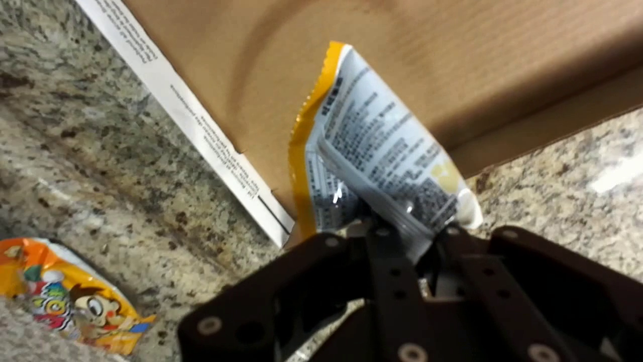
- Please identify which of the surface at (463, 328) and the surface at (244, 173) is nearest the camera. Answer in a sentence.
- From the camera's viewpoint, the closer of the surface at (463, 328) and the surface at (244, 173) is the surface at (463, 328).
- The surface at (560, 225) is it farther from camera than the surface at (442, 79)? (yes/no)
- Yes.
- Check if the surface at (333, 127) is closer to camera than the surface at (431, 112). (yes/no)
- Yes.
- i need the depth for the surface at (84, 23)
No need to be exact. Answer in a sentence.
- Measured from the camera, the surface at (84, 23) is 28 centimetres away.
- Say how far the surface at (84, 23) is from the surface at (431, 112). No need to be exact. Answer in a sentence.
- The surface at (84, 23) and the surface at (431, 112) sit about 27 centimetres from each other.
